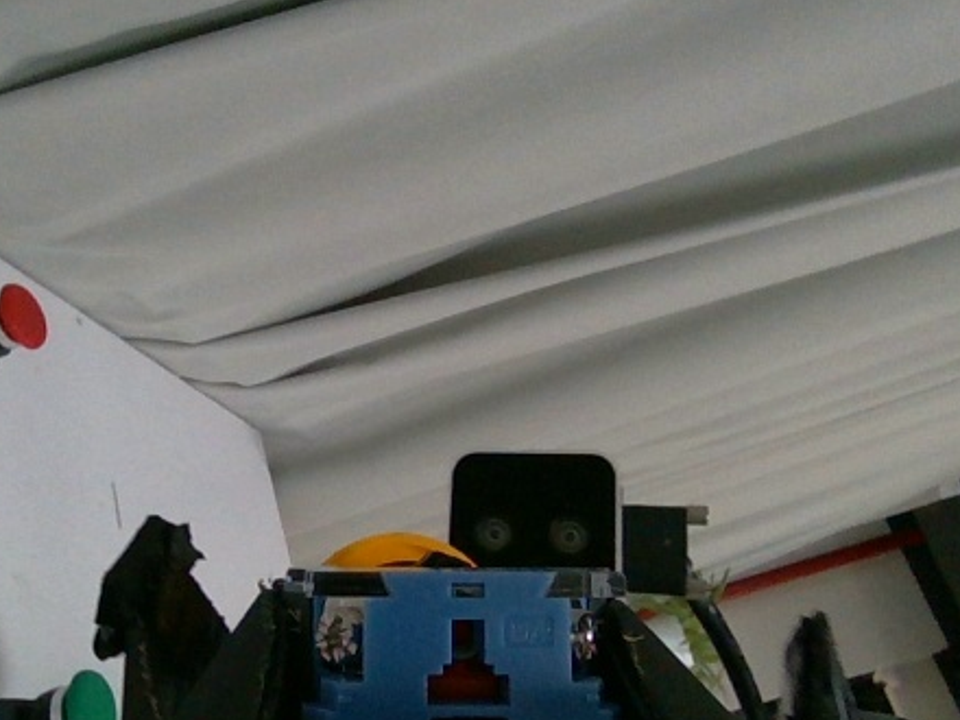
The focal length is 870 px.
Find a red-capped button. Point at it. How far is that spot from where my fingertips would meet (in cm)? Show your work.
Where the fingertips would meet: at (429, 595), depth ≈ 10.2 cm
Red-capped button: at (18, 313), depth ≈ 47.7 cm
Ahead = object depth - fingertip depth = 47.7 - 10.2 = 37.5 cm
Right of the fingertips ≈ -19.3 cm
Down from the fingertips ≈ -7.6 cm
Distance = sqrt(ahead^2 + right^2 + down^2) = sqrt(37.5^2 + (-19.3)^2 + (-7.6)^2) = 42.9 cm
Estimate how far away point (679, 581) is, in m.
0.226
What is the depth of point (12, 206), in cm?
55.3
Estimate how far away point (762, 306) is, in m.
0.873
